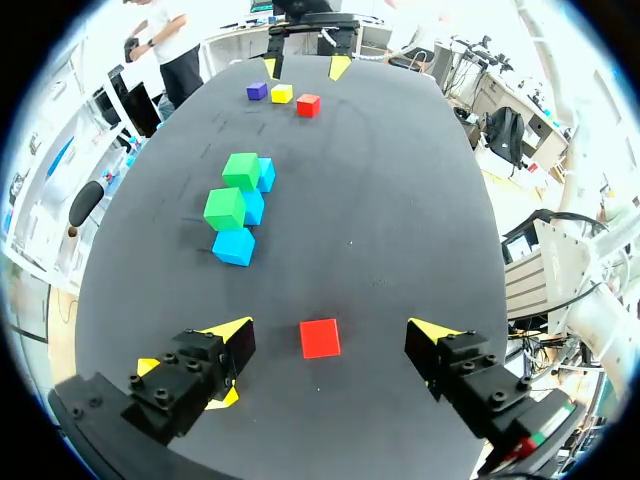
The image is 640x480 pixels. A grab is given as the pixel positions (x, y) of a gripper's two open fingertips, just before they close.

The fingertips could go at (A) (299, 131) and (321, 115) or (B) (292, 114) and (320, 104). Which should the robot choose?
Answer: B

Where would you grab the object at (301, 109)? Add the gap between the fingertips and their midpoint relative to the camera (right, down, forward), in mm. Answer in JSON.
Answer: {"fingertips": [[295, 107], [322, 112]], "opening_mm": 53, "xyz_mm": [-36, -233, 308]}

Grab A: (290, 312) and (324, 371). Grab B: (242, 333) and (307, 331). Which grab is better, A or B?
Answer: A

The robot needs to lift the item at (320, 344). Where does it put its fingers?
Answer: [[291, 339], [349, 336]]

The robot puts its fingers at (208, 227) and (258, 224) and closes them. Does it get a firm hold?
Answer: Yes

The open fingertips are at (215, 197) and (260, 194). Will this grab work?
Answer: No

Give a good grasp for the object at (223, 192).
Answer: [[207, 232], [256, 229]]

